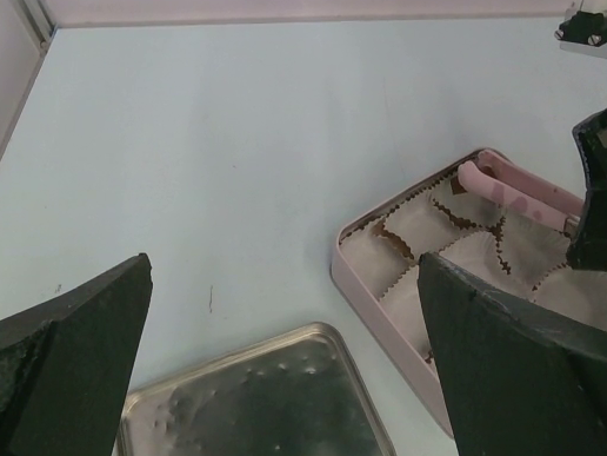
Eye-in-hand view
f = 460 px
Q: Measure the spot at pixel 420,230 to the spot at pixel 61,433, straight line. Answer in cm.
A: approx. 36.5cm
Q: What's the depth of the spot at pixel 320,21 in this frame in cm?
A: approx. 59.8cm
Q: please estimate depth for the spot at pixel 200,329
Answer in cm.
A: approx. 38.3cm
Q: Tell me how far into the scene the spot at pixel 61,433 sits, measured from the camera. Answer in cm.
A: approx. 9.2cm
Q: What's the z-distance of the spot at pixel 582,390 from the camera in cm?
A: approx. 6.8cm
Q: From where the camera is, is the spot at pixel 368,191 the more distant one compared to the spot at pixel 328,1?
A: no
